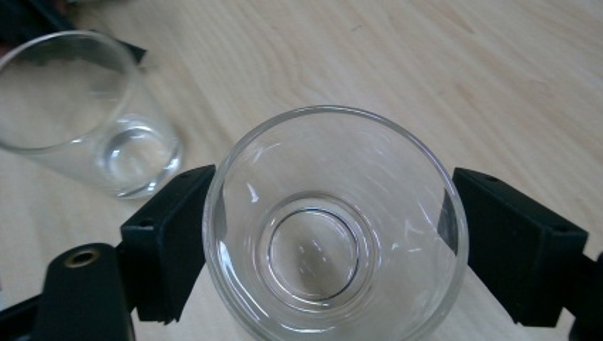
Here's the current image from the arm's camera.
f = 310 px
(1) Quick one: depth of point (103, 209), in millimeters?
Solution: Approx. 210 mm.
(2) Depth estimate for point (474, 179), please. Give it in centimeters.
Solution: Approx. 8.7 cm.
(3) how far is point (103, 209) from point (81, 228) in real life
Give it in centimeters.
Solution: Approx. 1.7 cm.
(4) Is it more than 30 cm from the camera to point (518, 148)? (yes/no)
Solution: No.
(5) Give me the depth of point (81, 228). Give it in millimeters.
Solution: Approx. 205 mm.
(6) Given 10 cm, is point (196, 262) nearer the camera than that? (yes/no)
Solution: Yes.
